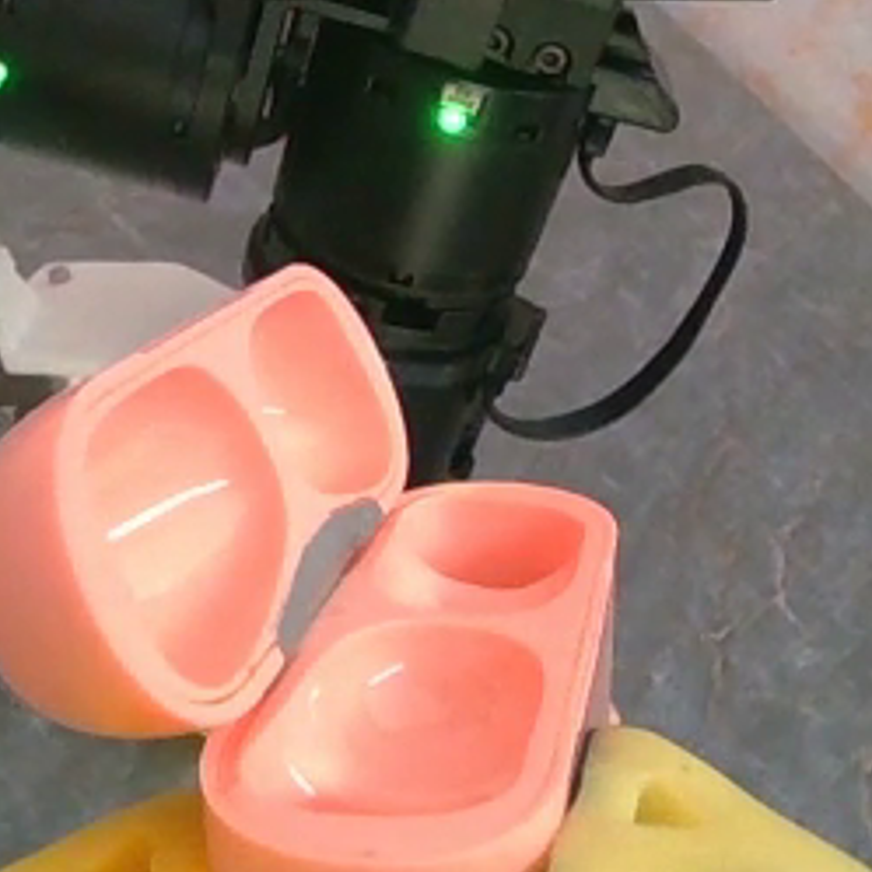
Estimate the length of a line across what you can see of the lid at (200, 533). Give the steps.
Actual size ≈ 2.2 cm
Endpoints: (107, 368), (276, 667)
Apparent size = √((276 - 107)² + (667 - 368)²) = 343 px
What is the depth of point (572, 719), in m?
0.084
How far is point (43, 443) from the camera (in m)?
0.076
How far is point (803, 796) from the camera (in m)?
0.444
